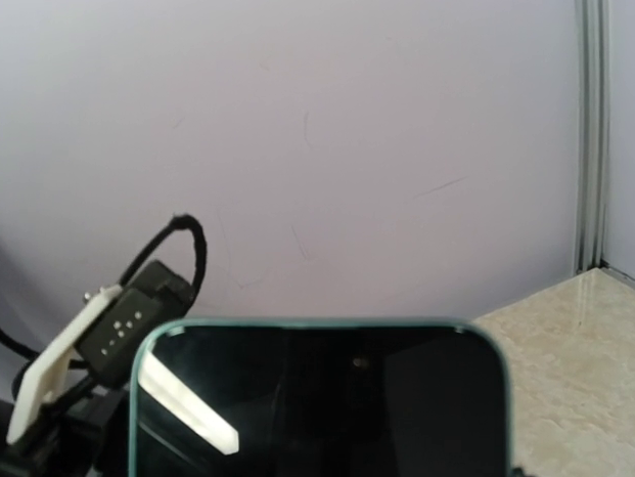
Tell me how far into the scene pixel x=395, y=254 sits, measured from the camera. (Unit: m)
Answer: 0.663 metres
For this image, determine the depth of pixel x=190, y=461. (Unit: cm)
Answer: 8.9 centimetres
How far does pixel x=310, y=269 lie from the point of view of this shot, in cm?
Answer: 63.3 centimetres
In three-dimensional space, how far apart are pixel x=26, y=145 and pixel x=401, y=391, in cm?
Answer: 51.9 centimetres
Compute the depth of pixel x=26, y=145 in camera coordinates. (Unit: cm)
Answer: 48.6 centimetres
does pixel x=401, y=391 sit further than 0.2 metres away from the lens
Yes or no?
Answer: no
